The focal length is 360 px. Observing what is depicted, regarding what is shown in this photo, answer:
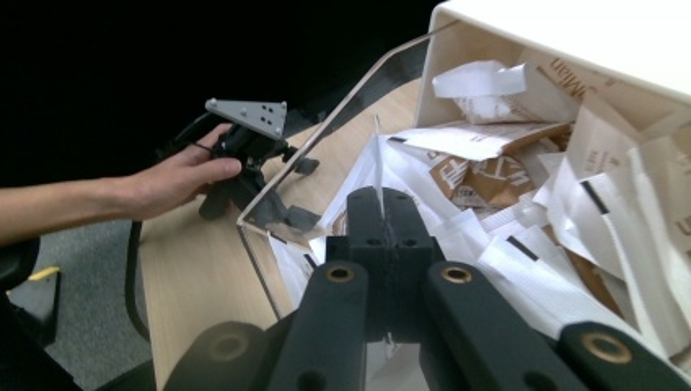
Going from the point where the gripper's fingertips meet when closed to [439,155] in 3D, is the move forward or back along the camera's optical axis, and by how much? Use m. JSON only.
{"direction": "forward", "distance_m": 0.021}

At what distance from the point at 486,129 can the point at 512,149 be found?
0.65 inches

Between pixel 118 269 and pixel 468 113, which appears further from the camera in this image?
pixel 118 269

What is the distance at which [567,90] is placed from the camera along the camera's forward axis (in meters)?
0.151

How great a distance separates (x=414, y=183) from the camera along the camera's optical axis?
0.137 meters

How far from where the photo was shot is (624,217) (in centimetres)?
9.3

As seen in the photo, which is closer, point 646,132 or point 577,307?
point 577,307

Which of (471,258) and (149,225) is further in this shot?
(149,225)

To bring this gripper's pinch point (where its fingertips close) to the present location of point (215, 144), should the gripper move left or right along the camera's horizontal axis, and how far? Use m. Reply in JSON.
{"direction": "left", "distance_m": 0.141}

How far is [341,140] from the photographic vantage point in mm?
151

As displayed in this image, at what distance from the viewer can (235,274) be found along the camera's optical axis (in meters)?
0.377

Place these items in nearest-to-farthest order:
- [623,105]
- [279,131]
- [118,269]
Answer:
[623,105]
[279,131]
[118,269]

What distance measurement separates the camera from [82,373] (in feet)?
3.543

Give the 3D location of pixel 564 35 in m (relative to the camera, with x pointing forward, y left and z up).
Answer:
(0.107, -0.067, 0.049)

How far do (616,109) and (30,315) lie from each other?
1.671m

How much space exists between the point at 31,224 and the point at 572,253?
1.435 feet

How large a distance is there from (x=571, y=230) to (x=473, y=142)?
4.4cm

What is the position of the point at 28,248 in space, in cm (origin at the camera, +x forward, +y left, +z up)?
(35.4, 31.8, -5.4)

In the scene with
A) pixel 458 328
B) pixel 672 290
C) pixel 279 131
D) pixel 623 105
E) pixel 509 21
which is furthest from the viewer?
pixel 279 131

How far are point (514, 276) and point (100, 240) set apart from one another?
1749 mm

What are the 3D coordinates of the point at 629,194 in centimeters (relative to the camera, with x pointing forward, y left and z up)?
(9.4, -7.6, 0.0)

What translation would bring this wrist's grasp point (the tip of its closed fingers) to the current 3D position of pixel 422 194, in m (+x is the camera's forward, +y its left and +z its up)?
(0.021, -0.020, 0.007)

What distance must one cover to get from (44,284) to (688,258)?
68.33 inches

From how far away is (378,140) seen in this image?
153 millimetres

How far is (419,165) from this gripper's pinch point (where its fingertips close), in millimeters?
37

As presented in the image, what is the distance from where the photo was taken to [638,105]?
13.7 cm

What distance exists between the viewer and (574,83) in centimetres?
14.9
